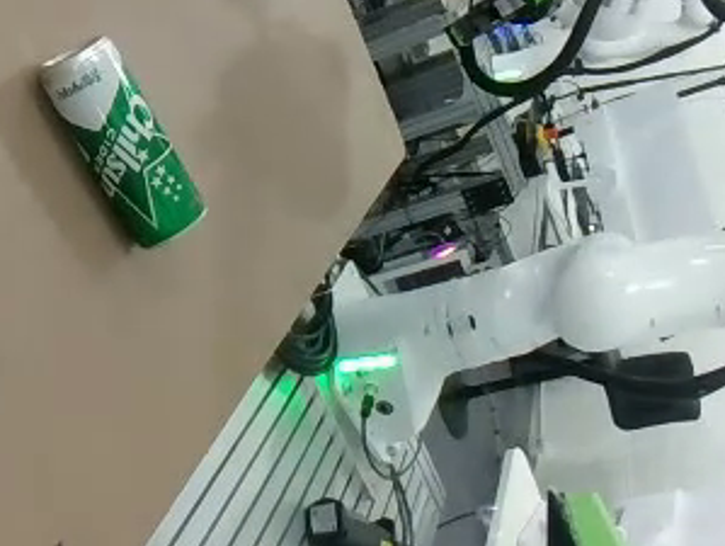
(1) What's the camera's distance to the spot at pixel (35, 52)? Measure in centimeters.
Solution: Roughly 52.1 centimeters
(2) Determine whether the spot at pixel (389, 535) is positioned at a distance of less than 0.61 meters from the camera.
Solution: No
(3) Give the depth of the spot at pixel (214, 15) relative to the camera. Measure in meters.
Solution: Roughly 0.758 meters
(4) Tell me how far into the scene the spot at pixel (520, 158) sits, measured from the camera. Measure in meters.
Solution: Roughly 2.809 meters
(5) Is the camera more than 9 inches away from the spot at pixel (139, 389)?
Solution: Yes
